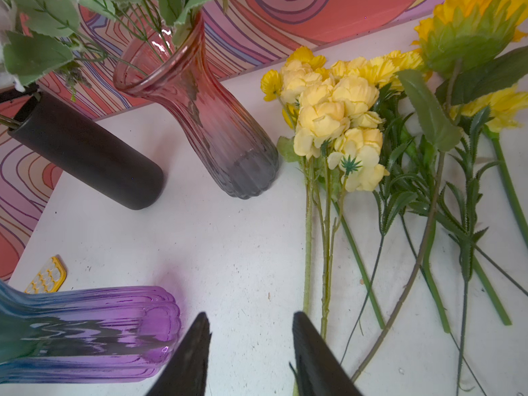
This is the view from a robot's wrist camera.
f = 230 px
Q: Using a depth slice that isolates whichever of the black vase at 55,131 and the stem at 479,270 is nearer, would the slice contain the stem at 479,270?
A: yes
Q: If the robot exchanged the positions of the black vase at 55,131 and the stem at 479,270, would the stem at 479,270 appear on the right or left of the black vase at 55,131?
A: left
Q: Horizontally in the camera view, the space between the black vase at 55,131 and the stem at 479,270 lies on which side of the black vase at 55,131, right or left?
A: right
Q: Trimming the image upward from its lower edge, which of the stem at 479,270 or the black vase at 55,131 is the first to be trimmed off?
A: the stem
